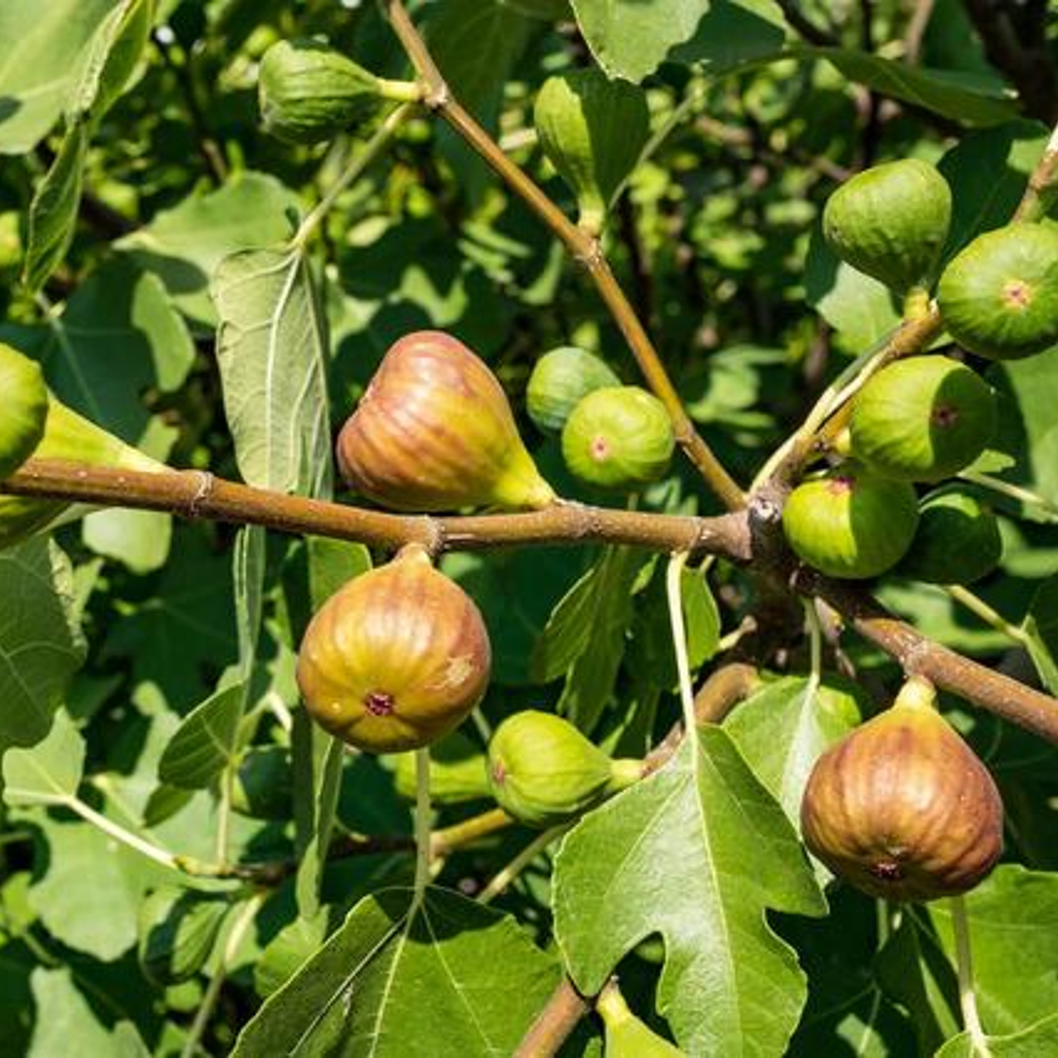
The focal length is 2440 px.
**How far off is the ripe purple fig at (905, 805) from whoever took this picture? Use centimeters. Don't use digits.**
fifty-five centimetres

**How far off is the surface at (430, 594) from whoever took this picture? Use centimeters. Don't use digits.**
fifty-six centimetres

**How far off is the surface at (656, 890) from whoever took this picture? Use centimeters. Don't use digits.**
sixty centimetres

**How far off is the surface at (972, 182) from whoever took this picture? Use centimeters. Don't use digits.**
seventy-one centimetres

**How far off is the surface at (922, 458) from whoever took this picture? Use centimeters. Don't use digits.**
fifty-seven centimetres

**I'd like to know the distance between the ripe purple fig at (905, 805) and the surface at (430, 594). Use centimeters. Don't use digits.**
twelve centimetres

